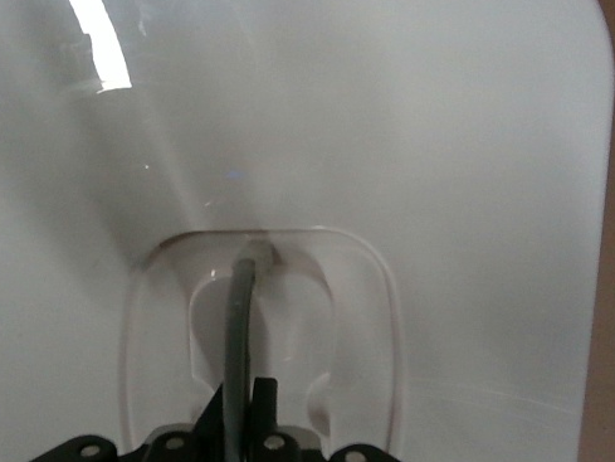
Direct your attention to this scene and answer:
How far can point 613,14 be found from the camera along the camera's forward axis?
0.360 m

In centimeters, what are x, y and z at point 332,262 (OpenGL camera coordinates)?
(0.8, -1.1, -17.0)

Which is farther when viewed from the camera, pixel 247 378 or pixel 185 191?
pixel 185 191

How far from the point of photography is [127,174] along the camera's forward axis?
6.21 inches

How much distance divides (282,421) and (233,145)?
3.93 inches

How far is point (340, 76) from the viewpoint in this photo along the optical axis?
148 mm

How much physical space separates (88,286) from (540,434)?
168 mm

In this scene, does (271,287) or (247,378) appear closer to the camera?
(247,378)

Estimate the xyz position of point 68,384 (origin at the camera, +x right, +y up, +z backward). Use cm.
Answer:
(-8.5, -5.5, -16.7)

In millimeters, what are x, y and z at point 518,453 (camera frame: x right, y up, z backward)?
(76, -81, -180)

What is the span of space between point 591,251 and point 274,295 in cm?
10.3

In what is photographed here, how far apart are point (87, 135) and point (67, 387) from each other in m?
0.089

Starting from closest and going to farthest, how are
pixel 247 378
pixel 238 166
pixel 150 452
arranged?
pixel 150 452
pixel 247 378
pixel 238 166

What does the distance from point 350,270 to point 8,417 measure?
132 millimetres

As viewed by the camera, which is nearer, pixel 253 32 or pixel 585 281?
pixel 253 32

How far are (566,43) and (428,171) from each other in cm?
5.3

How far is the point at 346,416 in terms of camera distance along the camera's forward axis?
0.177 m

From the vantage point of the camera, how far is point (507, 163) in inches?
6.15

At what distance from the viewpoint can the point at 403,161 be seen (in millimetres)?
158

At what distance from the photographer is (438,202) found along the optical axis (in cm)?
16.0

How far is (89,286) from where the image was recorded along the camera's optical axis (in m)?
0.166

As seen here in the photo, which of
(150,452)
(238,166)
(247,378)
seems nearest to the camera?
(150,452)

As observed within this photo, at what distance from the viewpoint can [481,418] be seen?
0.575ft
